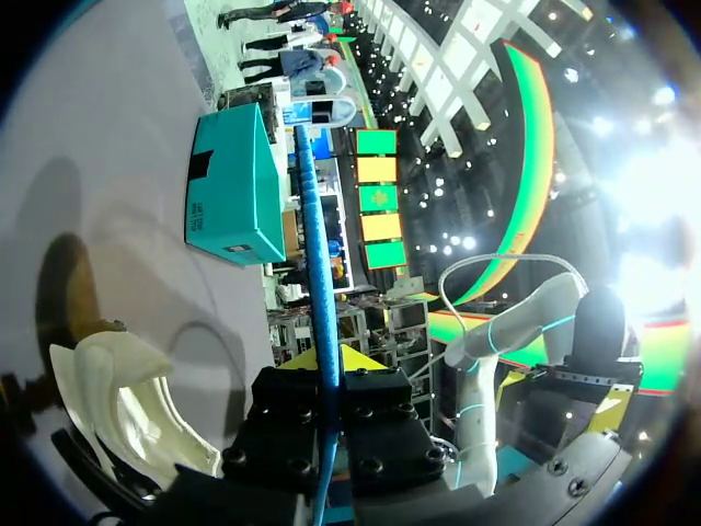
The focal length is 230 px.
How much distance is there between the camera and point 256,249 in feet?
1.625

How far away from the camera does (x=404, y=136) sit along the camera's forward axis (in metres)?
6.667

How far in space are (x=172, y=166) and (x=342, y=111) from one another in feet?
21.667

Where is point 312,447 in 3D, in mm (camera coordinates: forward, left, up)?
(51, 9, -54)

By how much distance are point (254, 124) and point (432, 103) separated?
6.331 metres

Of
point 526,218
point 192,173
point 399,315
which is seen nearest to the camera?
point 192,173

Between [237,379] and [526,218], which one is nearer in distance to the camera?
[237,379]

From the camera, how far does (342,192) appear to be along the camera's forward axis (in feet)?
22.684

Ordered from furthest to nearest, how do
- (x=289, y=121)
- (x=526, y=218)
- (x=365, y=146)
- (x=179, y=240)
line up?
(x=365, y=146)
(x=289, y=121)
(x=526, y=218)
(x=179, y=240)

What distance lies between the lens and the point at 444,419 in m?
5.569

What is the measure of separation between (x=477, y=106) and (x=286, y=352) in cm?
574.6

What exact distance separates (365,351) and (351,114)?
6051 mm

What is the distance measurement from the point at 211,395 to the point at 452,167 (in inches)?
254.53

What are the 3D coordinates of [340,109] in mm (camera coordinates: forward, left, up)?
(5444, 71, 4262)

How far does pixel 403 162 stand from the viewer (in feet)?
23.136

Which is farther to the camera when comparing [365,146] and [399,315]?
[365,146]

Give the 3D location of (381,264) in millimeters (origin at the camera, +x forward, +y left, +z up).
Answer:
(7167, -1215, -72)

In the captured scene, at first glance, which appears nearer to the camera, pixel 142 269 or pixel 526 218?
pixel 142 269

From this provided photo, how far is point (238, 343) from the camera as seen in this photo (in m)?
0.542

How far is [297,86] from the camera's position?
16.167ft

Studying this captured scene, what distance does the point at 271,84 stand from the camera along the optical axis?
2.121 meters

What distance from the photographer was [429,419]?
2.205m

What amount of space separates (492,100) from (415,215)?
437.7cm
